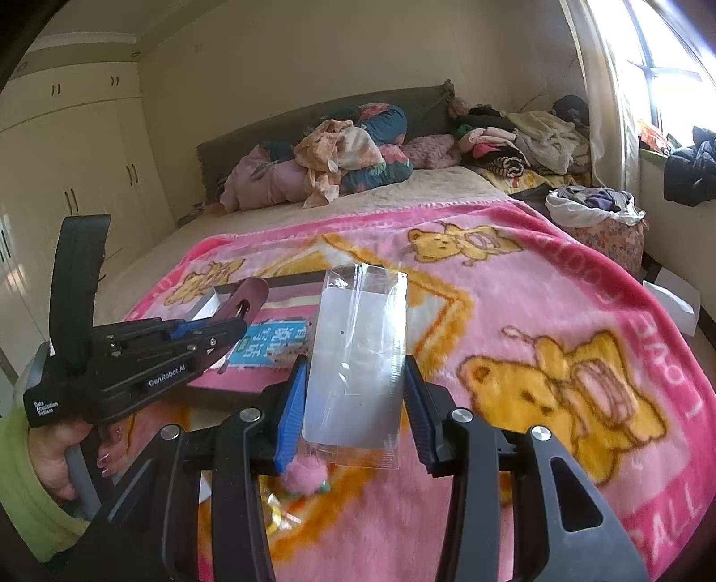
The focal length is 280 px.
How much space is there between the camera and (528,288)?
322mm

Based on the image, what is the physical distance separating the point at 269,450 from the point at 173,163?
10.334 ft

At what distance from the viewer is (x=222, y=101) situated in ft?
5.993

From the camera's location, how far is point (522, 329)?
10.41 inches

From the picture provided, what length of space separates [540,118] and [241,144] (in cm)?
221.6

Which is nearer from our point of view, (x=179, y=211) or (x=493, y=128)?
(x=493, y=128)

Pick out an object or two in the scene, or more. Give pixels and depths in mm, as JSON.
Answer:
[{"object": "packet", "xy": [358, 354], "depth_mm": 116}]

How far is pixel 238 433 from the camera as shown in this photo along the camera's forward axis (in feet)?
0.211

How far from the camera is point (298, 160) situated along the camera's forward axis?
1191mm

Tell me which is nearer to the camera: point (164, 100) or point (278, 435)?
point (278, 435)

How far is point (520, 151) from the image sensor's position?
120.0cm

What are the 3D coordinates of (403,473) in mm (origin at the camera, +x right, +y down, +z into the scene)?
(35, 132, 169)

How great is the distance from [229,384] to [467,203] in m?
0.732

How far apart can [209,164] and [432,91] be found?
1.929 m

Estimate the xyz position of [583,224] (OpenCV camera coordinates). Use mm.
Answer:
(991, -306, 854)

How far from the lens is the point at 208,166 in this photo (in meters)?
1.977

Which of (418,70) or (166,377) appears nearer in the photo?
(166,377)

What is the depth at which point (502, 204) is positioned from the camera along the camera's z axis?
0.605m
